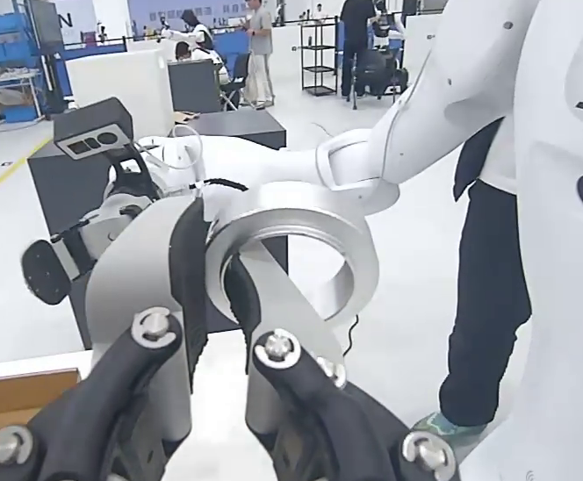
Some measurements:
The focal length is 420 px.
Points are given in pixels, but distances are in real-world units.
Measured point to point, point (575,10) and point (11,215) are 357.1 cm apart.
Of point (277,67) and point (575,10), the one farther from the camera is point (277,67).
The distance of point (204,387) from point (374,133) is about 44.5 cm.
